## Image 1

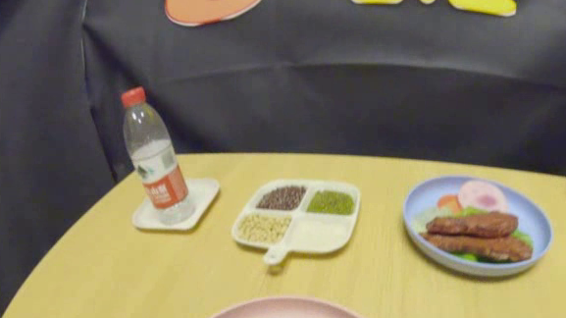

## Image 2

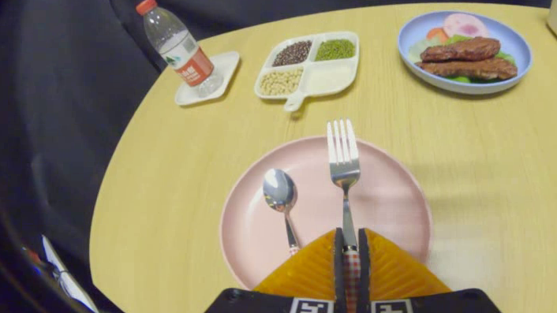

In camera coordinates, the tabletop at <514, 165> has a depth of 18.2 centimeters.
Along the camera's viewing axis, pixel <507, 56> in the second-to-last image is 51.3 centimeters out.
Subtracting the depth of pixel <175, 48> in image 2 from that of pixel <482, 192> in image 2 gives -18.0 centimeters.
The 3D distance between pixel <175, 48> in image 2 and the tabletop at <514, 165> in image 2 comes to 51.9 centimeters.
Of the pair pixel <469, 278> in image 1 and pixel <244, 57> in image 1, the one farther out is pixel <244, 57> in image 1.
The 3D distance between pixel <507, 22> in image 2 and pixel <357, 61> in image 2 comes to 33.1 centimeters.
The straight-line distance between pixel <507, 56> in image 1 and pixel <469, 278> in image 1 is 54.1 centimeters.
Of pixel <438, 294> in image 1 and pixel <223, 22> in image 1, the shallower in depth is pixel <438, 294> in image 1.
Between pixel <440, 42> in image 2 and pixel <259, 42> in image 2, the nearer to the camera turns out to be pixel <440, 42> in image 2.
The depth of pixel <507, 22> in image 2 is 25.8 centimeters.
